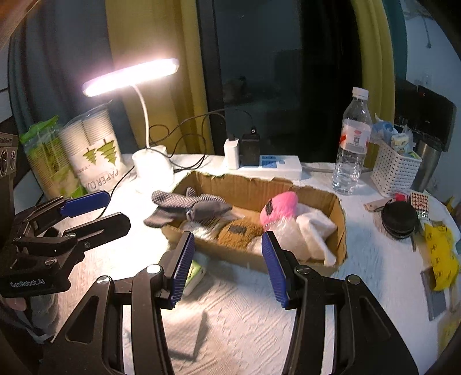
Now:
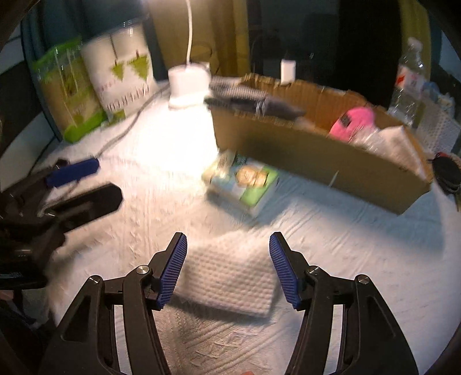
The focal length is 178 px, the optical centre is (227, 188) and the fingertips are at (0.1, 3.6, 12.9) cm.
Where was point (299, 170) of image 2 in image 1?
[222, 258]
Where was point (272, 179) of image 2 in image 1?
[197, 270]
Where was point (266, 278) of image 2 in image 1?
[190, 334]
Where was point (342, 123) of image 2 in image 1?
[266, 211]
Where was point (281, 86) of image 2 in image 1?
[217, 178]
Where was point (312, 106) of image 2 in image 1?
[244, 193]
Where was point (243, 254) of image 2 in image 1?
[175, 320]
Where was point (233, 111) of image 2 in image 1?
[167, 222]
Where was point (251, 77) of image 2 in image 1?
[191, 172]
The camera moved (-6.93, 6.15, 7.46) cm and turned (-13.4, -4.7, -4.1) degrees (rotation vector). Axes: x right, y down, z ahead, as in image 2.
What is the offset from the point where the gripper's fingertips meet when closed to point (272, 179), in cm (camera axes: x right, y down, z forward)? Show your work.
In image 1: (197, 270)
Lens distortion: too large to triangulate
Depth ≈ 15.6 cm
Right of the camera ≈ 4.1 cm
Down from the camera ≈ -0.8 cm
From the fingertips = (right, down, depth) − fingertips = (4.1, -0.8, 15.6) − (0.1, 3.6, 12.9) = (4.0, -4.4, 2.7) cm
If I closed now, would that point be between the fingertips? no
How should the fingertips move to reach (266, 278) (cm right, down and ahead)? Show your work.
In image 1: (190, 334)
Lens distortion: too large to triangulate
Depth ≈ 11.8 cm
Right of the camera ≈ 2.9 cm
Down from the camera ≈ 6.7 cm
From the fingertips = (right, down, depth) − fingertips = (2.9, 6.7, 11.8) − (0.1, 3.6, 12.9) = (2.8, 3.1, -1.1) cm
If I closed now, would that point be between the fingertips? no
